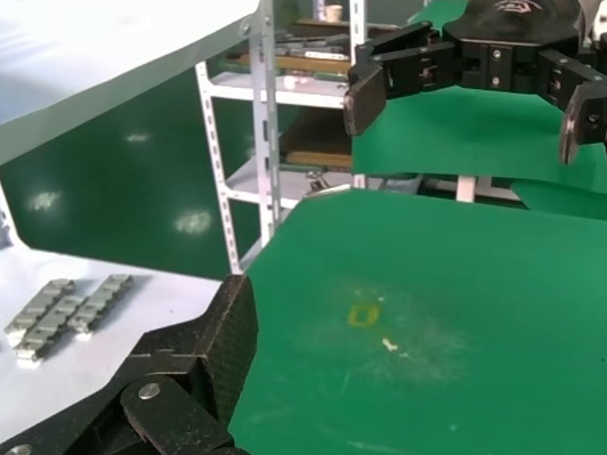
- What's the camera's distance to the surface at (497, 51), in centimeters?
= 31.7
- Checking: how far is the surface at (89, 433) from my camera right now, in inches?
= 4.1
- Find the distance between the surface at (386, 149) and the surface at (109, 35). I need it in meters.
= 1.124
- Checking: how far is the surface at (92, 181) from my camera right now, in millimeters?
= 2913
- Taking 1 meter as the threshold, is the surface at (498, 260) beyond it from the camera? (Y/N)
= N
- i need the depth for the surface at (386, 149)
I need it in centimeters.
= 160.5
